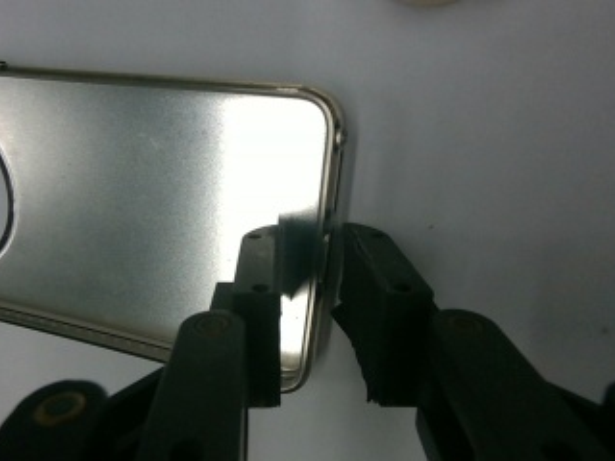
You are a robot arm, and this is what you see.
Prompt: Need depth of the spot at [212, 139] from the camera.
[a] 11.5 centimetres
[b] 17.1 centimetres
Response: a

Prompt: How far away does the spot at [346, 425] sit from the point where this was shot?
[a] 12.8 centimetres
[b] 7.4 centimetres
Response: a

Prompt: I'd like the distance from the camera to the spot at [477, 241].
[a] 4.2 centimetres
[b] 6.7 centimetres
[c] 10.6 centimetres
[d] 2.7 centimetres
Response: c

